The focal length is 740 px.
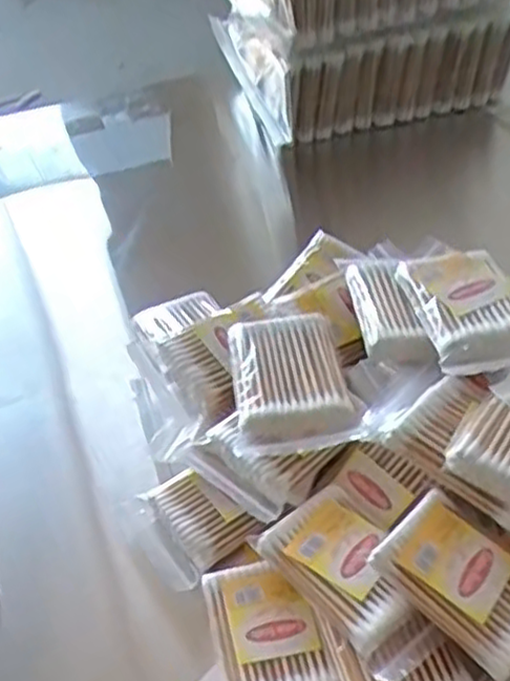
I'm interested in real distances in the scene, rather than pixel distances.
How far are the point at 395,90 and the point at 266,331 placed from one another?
31.2 centimetres

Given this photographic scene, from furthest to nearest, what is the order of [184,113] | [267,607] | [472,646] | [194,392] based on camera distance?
[184,113], [194,392], [267,607], [472,646]

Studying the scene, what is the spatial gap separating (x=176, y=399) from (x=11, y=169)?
1.207ft

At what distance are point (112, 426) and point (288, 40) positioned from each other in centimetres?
90.0

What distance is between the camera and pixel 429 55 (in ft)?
2.05

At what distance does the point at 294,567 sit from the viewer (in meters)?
0.34

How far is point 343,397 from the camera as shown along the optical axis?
0.38 meters

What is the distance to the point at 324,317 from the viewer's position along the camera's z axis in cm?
42.2

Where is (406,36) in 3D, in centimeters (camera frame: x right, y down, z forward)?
(11.6, -23.3, 61.0)

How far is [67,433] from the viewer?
126.5 centimetres

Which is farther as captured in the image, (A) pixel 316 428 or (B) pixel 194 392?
(B) pixel 194 392

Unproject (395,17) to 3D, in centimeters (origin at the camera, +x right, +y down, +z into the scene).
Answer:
(10.5, -24.2, 60.0)

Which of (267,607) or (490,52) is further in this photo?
(490,52)

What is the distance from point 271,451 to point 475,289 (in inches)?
5.46

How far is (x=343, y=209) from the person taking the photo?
695 millimetres

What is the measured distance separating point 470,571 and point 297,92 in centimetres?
41.4

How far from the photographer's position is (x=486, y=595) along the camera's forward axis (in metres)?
0.31

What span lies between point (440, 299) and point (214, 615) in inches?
7.82

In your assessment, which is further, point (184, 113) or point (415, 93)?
point (184, 113)

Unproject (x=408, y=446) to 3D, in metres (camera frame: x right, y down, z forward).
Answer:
(0.073, 0.052, 0.358)

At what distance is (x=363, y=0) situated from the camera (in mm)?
583

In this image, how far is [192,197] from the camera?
88.1 centimetres

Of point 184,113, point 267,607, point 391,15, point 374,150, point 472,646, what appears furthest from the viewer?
point 184,113
